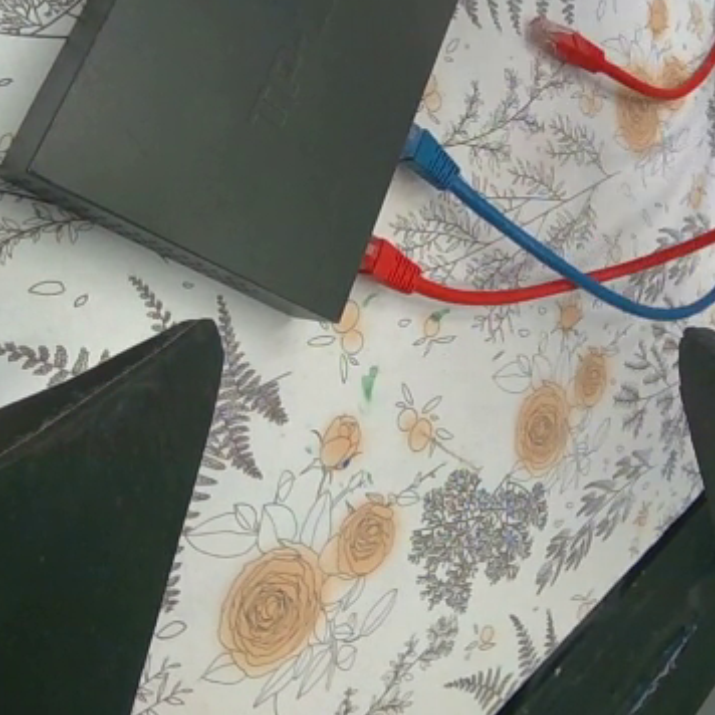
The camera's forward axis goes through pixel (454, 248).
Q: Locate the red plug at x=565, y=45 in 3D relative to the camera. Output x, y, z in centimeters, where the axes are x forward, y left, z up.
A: 35.2, -5.0, 9.1
